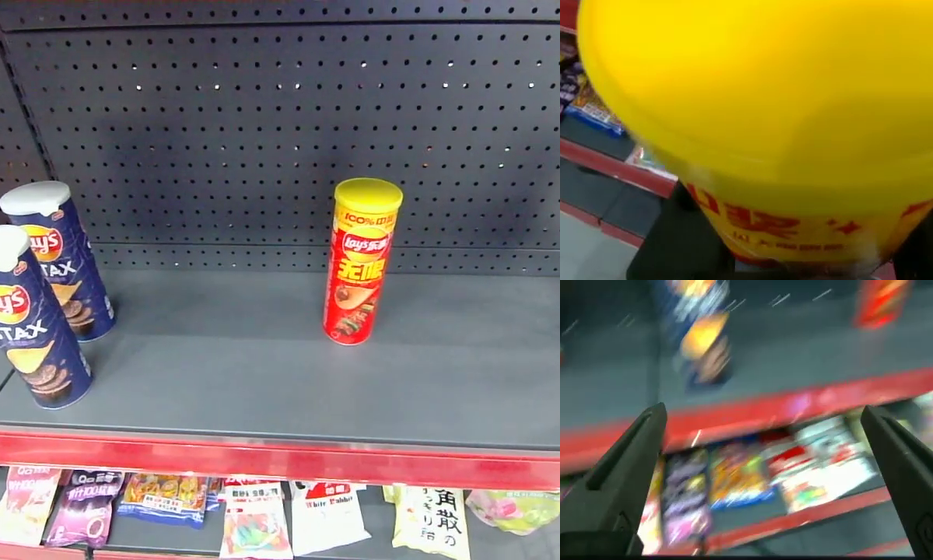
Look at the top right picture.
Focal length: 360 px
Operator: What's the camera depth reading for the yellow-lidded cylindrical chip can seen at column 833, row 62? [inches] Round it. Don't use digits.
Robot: two inches
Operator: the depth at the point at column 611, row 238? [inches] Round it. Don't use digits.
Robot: forty-seven inches
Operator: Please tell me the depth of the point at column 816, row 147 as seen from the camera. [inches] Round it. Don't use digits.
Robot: two inches
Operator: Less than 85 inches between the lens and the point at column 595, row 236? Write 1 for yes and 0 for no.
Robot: 1
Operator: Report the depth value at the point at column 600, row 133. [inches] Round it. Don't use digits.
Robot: thirty-two inches
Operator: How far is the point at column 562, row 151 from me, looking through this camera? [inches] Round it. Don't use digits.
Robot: thirty-three inches
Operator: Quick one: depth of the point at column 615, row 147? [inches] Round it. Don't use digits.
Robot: thirty-one inches
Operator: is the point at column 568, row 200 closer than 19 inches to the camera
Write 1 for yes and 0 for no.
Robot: 0
